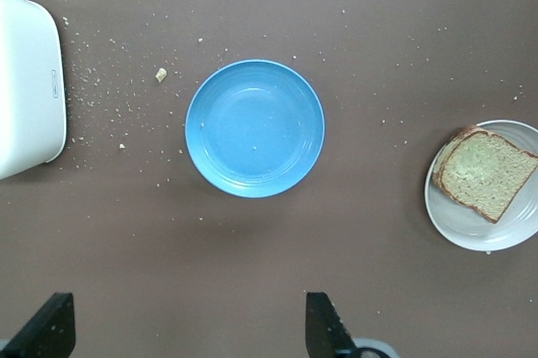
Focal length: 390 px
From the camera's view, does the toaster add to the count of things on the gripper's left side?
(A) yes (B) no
(A)
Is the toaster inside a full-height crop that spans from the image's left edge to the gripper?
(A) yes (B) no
(A)
